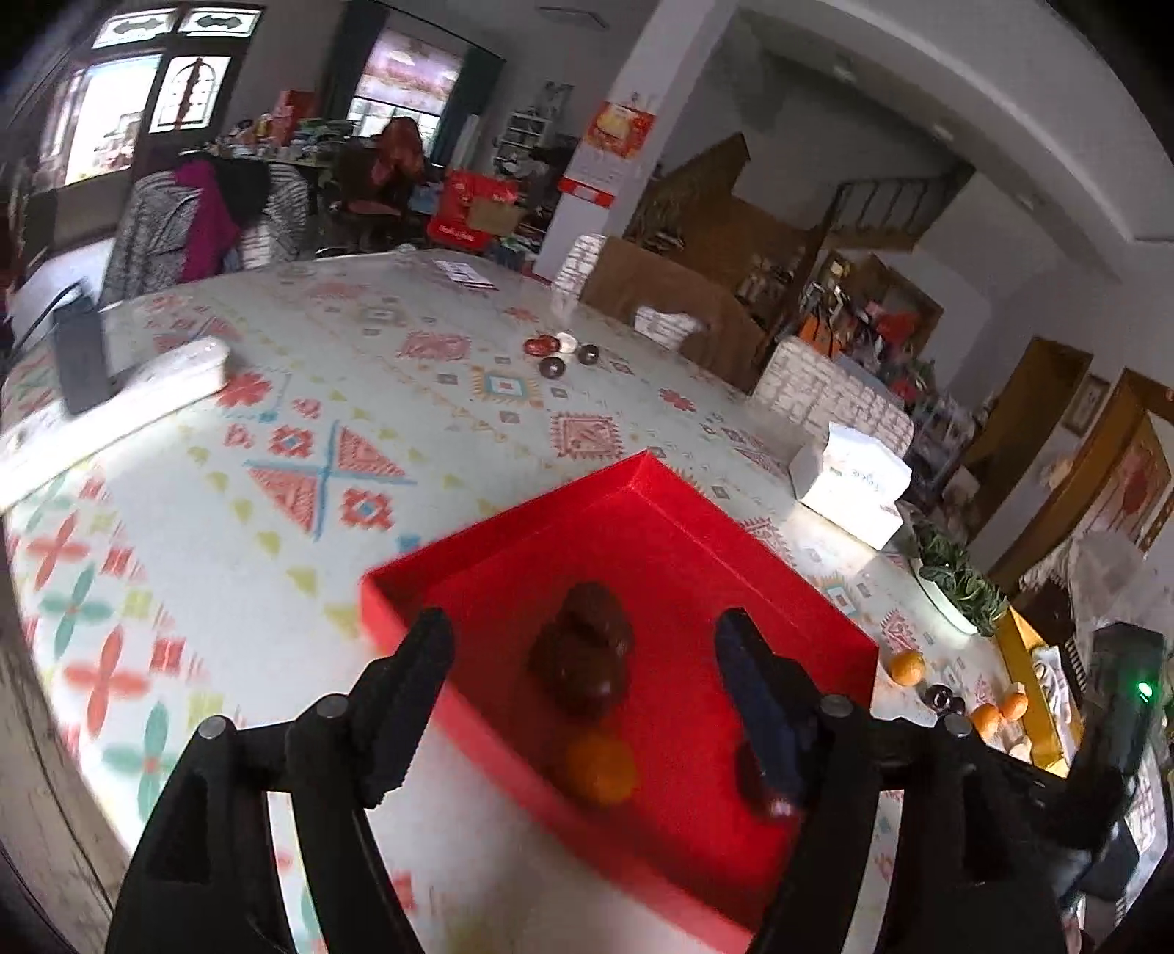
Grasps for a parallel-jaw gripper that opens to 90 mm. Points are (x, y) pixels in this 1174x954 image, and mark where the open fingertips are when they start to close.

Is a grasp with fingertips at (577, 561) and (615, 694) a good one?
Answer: No

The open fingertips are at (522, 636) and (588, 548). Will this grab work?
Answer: No

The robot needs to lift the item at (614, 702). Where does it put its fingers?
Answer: [[517, 624], [642, 676]]

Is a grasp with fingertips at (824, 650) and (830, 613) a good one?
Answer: No

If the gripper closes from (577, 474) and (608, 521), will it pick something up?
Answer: Yes

